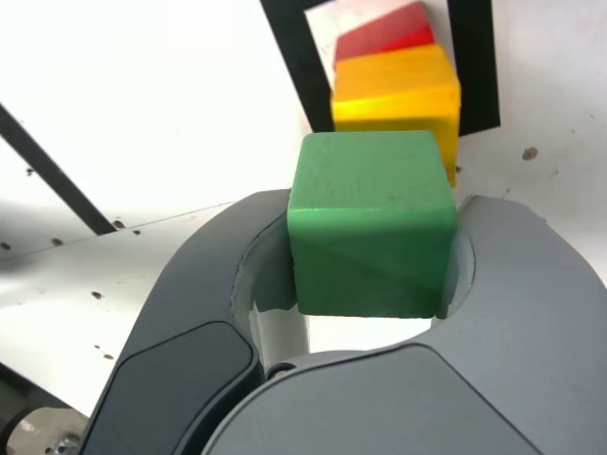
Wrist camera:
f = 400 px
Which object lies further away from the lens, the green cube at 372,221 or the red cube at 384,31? That's the red cube.
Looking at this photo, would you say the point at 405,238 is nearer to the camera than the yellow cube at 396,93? Yes.
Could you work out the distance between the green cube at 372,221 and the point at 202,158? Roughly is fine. approx 18 centimeters
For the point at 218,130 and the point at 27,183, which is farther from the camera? I think the point at 27,183.
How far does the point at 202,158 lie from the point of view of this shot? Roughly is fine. 25 centimeters from the camera.
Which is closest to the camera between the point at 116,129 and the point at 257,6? It looks like the point at 257,6 is nearer.
